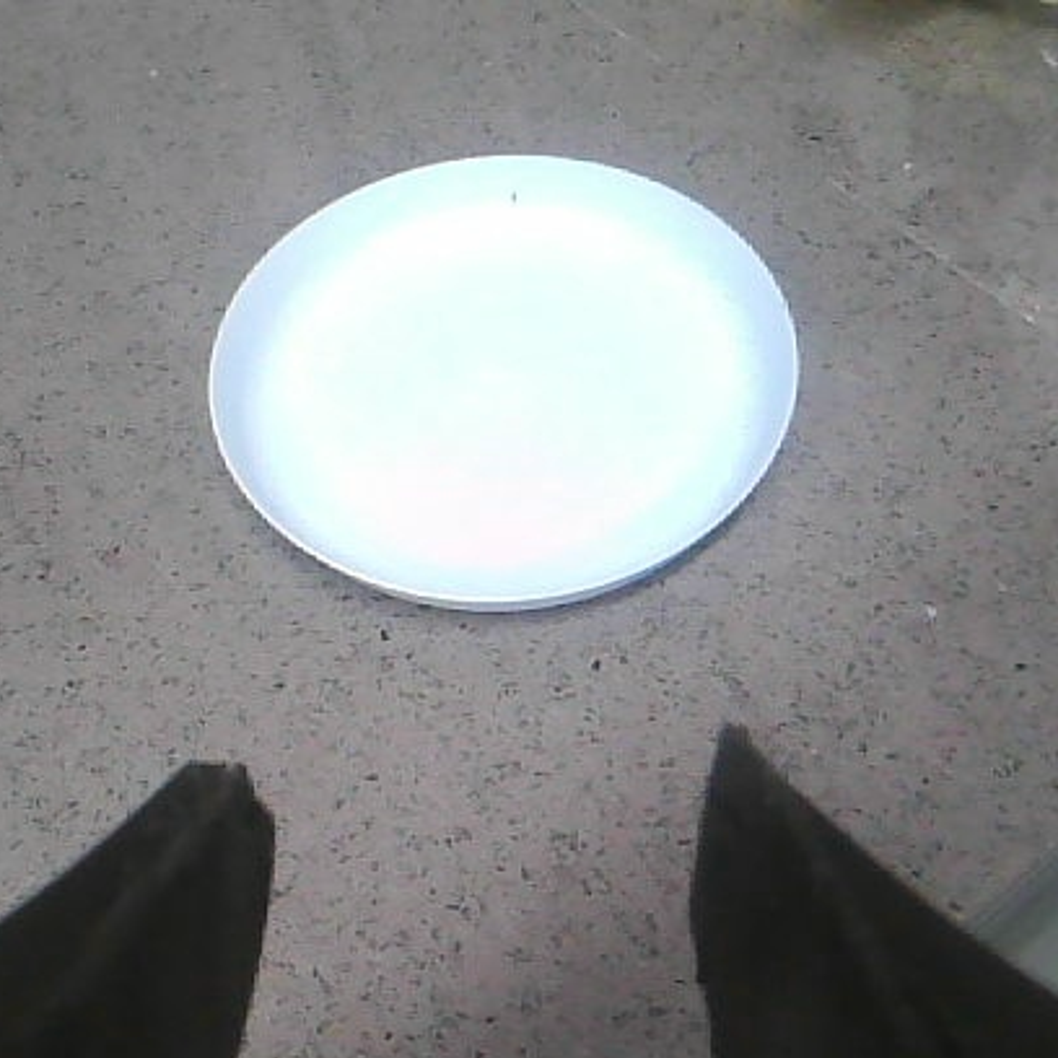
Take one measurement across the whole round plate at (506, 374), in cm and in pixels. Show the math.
True size ≈ 18.0 cm
Edges: (211, 382), (794, 382)
Size in pixels = 794 - 211 = 583 px
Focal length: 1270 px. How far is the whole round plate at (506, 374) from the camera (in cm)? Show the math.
Depth = focal length * true size / size in pixels = 1270 * 18.0 / 583 = 39.2 cm
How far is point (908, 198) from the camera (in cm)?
45.2
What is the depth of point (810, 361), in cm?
41.3
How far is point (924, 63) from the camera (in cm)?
49.2
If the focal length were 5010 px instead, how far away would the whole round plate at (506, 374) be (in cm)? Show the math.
Depth = focal length * true size / size in pixels = 5010 * 18.0 / 583 = 154.7 cm
